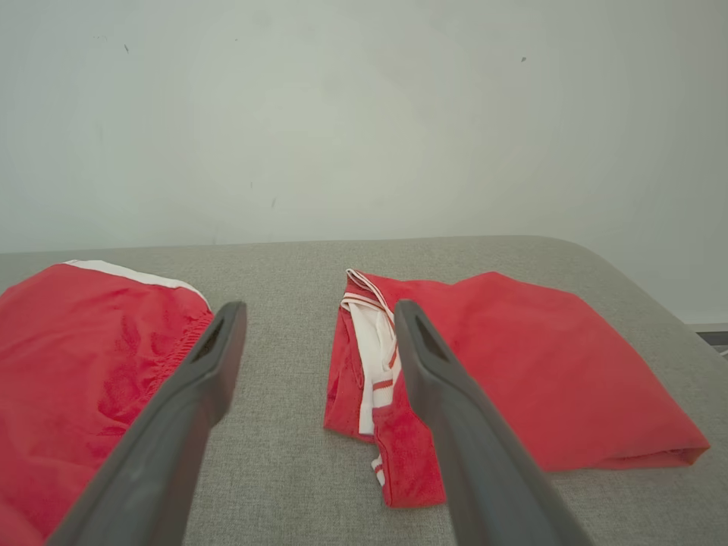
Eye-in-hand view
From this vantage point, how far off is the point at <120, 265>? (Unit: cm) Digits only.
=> 37.9
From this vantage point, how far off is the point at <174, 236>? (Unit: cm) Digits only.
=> 63.1
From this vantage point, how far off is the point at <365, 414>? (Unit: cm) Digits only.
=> 22.4
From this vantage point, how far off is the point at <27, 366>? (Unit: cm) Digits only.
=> 25.0
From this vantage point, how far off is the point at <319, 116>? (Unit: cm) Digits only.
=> 54.8
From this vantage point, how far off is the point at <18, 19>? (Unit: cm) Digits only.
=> 45.4
